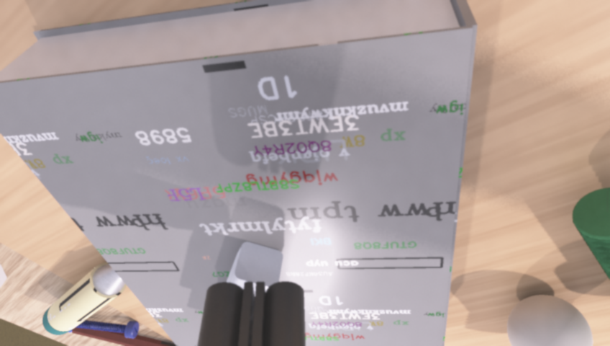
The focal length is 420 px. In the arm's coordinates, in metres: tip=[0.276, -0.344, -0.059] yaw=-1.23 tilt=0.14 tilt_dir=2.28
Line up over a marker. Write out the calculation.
Marker: at (83, 300)
Where the gripper would land: (270, 233)
Error right in the picture ≈ -0.098 m
Error up in the picture ≈ -0.085 m
Picture right, in the arm's axes = (cos(yaw), sin(yaw)) = (cos(-1.23), sin(-1.23)) = (0.334, -0.942)
Picture up, in the arm's axes = (-sin(yaw), cos(yaw)) = (0.942, 0.334)
Move = error right × picture right + error up × picture up = -0.098 × (0.334, -0.942) + (-0.085) × (0.942, 0.334) = (-0.113, 0.064) m
Goal = tip + move = (0.276, -0.344) + (-0.113, 0.064) = (0.163, -0.280) m
Length of the move = √((-0.113)² + 0.064²) = 0.130 m
Lined up before moving (within 0.02 m)? 0.130 ≥ 0.02, so no
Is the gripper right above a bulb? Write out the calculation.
Bulb: at (547, 324)
Where the gripper would land: (270, 233)
Error right in the picture ≈ 0.110 m
Error up in the picture ≈ -0.058 m
Picture right, in the arm's axes = (cos(yaw), sin(yaw)) = (cos(-1.23), sin(-1.23)) = (0.334, -0.942)
Picture up, in the arm's axes = (-sin(yaw), cos(yaw)) = (0.942, 0.334)
Move = error right × picture right + error up × picture up = 0.110 × (0.334, -0.942) + (-0.058) × (0.942, 0.334) = (-0.018, -0.123) m
Goal = tip + move = (0.276, -0.344) + (-0.018, -0.123) = (0.258, -0.467) m
Length of the move = √((-0.018)² + (-0.123)²) = 0.124 m
Lined up (within 0.02 m)? 0.124 ≥ 0.02, so no
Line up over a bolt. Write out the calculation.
Bolt: at (112, 327)
Where the gripper would land: (270, 233)
Error right in the picture ≈ -0.105 m
Error up in the picture ≈ -0.139 m
Picture right, in the arm's axes = (cos(yaw), sin(yaw)) = (cos(-1.23), sin(-1.23)) = (0.334, -0.942)
Picture up, in the arm's axes = (-sin(yaw), cos(yaw)) = (0.942, 0.334)
Move = error right × picture right + error up × picture up = -0.105 × (0.334, -0.942) + (-0.139) × (0.942, 0.334) = (-0.166, 0.052) m
Goal = tip + move = (0.276, -0.344) + (-0.166, 0.052) = (0.110, -0.292) m
Length of the move = √((-0.166)² + 0.052²) = 0.174 m
Lined up before moving (within 0.02 m)? 0.174 ≥ 0.02, so no
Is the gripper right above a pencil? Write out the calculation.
Pencil: at (120, 338)
Where the gripper would land: (270, 233)
Error right in the picture ≈ -0.105 m
Error up in the picture ≈ -0.154 m
Picture right, in the arm's axes = (cos(yaw), sin(yaw)) = (cos(-1.23), sin(-1.23)) = (0.334, -0.942)
Picture up, in the arm's axes = (-sin(yaw), cos(yaw)) = (0.942, 0.334)
Move = error right × picture right + error up × picture up = -0.105 × (0.334, -0.942) + (-0.154) × (0.942, 0.334) = (-0.180, 0.047) m
Goal = tip + move = (0.276, -0.344) + (-0.180, 0.047) = (0.096, -0.297) m
Length of the move = √((-0.180)² + 0.047²) = 0.186 m
Lined up (within 0.02 m)? 0.186 ≥ 0.02, so no
